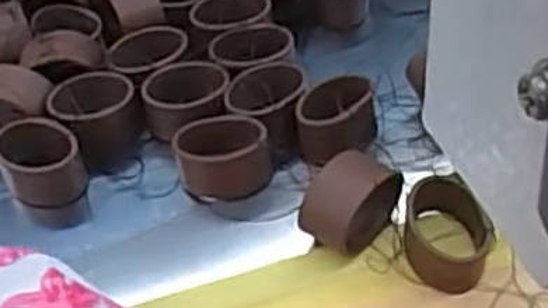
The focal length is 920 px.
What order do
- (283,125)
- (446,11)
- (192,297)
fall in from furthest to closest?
(283,125), (192,297), (446,11)

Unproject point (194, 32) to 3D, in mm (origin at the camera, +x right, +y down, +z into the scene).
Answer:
(-31, -47, 354)

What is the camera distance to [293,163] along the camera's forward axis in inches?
12.88

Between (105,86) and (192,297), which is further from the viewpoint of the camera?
(105,86)

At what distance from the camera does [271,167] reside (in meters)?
0.32

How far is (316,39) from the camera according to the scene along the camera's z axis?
1.223 ft

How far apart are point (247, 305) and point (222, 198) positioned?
1.87 inches

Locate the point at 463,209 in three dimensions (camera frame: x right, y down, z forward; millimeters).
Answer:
(59, 17, 291)

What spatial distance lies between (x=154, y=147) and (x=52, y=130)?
36 mm

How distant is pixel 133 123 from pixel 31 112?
3.7 cm

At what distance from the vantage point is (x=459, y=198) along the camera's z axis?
289 mm

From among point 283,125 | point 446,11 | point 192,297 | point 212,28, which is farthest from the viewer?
point 212,28

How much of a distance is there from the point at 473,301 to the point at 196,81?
0.407 ft

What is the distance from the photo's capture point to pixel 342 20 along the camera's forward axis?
1.227ft

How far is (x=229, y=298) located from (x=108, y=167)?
3.08 inches

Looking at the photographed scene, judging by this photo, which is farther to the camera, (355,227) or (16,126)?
(16,126)

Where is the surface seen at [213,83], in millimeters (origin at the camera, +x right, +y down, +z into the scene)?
(-22, -26, 331)

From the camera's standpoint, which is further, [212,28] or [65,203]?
[212,28]

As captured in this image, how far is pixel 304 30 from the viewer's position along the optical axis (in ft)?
1.21

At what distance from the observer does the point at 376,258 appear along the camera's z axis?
0.29 m

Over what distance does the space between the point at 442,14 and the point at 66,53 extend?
0.21m

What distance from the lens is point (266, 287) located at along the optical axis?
0.28 metres

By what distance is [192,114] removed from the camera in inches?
12.62
